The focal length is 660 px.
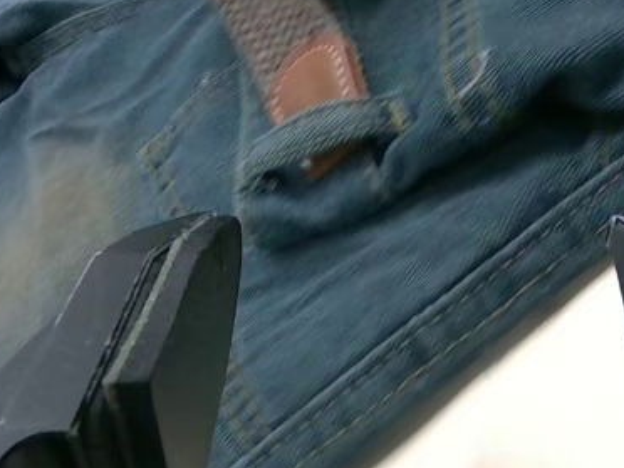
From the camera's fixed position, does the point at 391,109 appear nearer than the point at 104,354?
No

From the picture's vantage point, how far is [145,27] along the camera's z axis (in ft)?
0.967

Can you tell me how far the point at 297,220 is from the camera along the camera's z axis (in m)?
0.173

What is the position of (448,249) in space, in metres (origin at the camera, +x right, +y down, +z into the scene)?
(0.031, 0.003, 0.147)

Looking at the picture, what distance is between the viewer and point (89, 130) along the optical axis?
276mm

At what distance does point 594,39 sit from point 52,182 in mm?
214

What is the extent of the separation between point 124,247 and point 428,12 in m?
0.126

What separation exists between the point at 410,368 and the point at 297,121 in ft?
0.250

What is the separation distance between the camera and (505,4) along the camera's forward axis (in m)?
0.159

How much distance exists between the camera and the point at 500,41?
15.2 centimetres

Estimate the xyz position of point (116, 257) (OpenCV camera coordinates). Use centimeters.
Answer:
(-2.3, 0.3, 7.9)

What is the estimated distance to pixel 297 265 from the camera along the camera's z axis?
17.0cm

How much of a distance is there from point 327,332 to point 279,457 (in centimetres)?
2.9

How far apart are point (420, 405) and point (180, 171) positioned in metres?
0.123

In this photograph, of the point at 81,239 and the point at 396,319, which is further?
the point at 81,239

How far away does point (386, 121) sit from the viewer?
0.547ft

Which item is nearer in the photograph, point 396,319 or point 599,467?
point 599,467

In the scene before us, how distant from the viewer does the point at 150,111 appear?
25.5 centimetres

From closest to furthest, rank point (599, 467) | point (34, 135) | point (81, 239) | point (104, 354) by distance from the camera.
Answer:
1. point (104, 354)
2. point (599, 467)
3. point (81, 239)
4. point (34, 135)

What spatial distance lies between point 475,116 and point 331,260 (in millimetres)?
49

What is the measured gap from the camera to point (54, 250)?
247 millimetres

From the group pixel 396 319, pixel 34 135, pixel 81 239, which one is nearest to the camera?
pixel 396 319

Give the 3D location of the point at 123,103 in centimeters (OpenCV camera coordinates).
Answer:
(-7.5, -5.2, 27.1)
